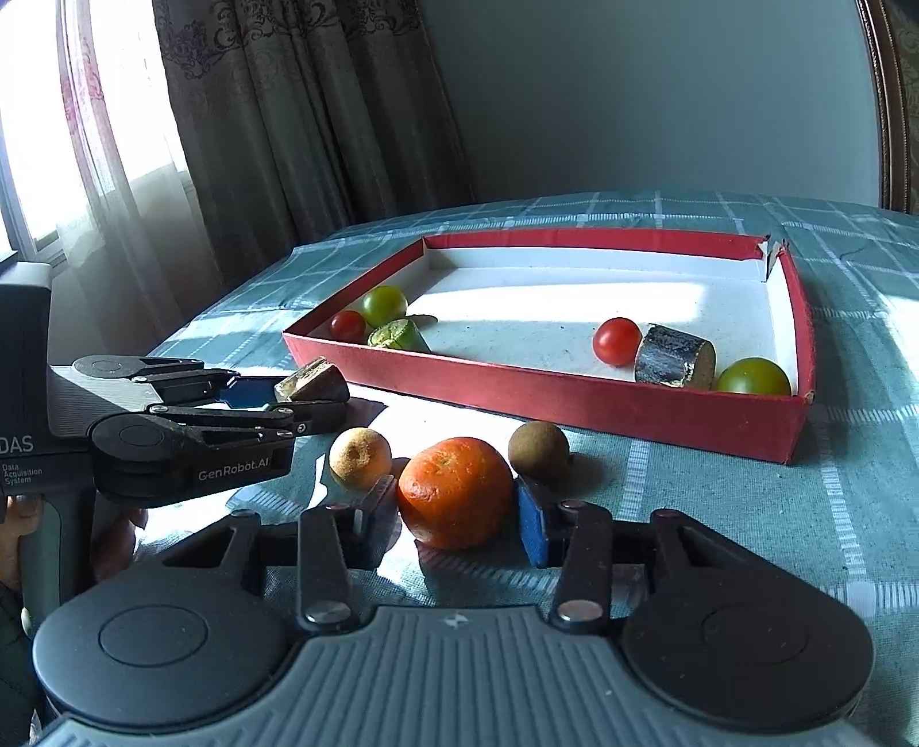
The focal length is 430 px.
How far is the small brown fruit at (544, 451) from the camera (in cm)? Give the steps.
True span ≈ 2.5 cm
Edges: (508, 445), (568, 456)
Apparent span = √((568 - 508)² + (456 - 445)²) = 61 px
Depth = focal length · true span / apparent span = 430 · 2.5 / 61 = 17.6 cm
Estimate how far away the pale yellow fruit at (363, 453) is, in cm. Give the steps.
True span ≈ 2.9 cm
Edges: (334, 476), (384, 438)
Apparent span = √((384 - 334)² + (476 - 438)²) = 63 px
Depth = focal length · true span / apparent span = 430 · 2.9 / 63 = 19.8 cm
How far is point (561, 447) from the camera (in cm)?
16.5
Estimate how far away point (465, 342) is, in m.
0.281
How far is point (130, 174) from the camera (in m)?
0.655
